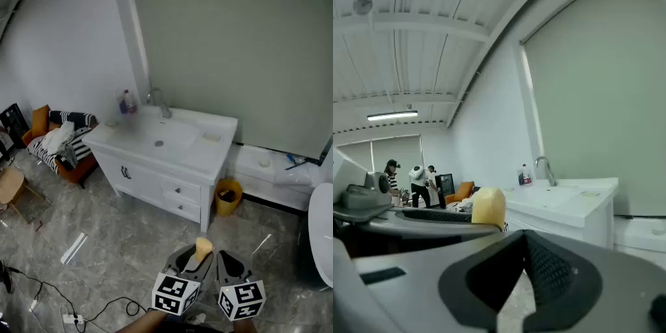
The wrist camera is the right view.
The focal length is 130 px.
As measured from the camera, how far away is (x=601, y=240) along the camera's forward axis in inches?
21.65

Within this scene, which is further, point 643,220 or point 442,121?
point 442,121

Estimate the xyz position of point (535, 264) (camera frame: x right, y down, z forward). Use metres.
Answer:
(0.023, 0.073, 0.085)

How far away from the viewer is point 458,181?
4.367m

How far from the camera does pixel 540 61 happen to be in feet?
3.962

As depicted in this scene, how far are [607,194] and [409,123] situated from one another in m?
5.236

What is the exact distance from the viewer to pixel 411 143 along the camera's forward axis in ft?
13.683

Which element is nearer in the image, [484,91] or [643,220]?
[643,220]

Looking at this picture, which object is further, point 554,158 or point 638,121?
point 554,158

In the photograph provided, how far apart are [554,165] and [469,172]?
2.377 m

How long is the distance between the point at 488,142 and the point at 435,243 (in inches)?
83.08

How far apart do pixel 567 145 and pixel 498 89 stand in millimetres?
1215

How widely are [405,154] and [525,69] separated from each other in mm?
4366

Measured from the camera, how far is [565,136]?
1.119 meters

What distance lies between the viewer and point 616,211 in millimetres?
804

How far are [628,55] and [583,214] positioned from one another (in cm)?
113.7

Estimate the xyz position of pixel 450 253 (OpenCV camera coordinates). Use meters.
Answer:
(-0.028, 0.047, 0.068)

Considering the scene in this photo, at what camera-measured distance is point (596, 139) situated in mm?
886

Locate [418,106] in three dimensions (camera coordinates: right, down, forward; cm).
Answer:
(-216.3, -154.1, 320.3)

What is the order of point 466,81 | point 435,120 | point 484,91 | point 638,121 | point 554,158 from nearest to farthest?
1. point 638,121
2. point 554,158
3. point 484,91
4. point 466,81
5. point 435,120

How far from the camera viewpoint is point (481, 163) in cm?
252.8

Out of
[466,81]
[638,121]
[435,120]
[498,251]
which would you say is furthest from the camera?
[435,120]

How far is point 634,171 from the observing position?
66.5 centimetres
